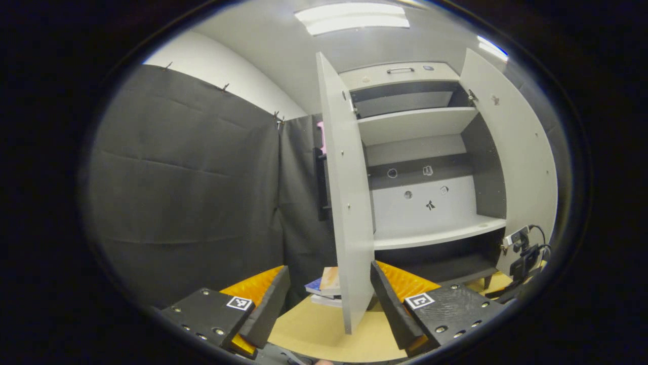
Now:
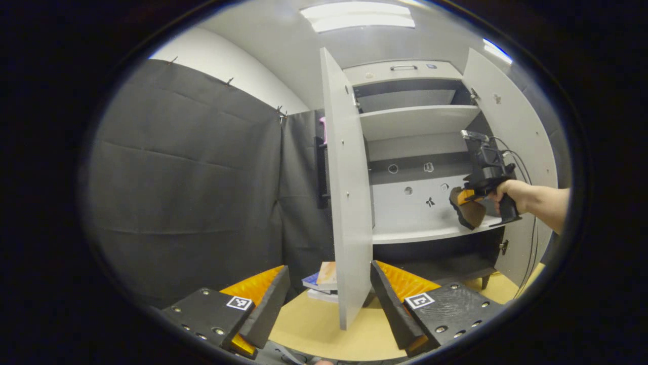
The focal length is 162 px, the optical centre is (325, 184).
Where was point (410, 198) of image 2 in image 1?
[410, 202]
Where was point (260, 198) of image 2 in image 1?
[260, 205]
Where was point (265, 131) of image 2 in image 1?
[263, 137]
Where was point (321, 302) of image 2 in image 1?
[324, 307]
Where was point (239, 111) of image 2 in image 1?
[236, 117]
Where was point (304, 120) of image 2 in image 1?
[301, 125]
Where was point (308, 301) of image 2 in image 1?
[311, 306]
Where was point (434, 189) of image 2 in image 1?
[433, 193]
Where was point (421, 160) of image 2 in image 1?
[421, 164]
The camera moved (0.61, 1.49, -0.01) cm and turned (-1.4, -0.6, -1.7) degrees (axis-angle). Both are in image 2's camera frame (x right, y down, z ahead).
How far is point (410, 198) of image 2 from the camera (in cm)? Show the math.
Match in image 1: (410, 202)
Lens distortion: too large to triangulate
Depth ~ 64.4 cm
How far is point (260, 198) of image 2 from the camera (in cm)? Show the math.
Match in image 1: (260, 205)
Lens distortion: small
With the camera's turn undone = (260, 205) rotated by (1.4, 0.6, 1.7) degrees = (262, 199)
Disparity in x = 262 - 260 = 2 px, too small to triangulate
Depth ~ 105.3 cm
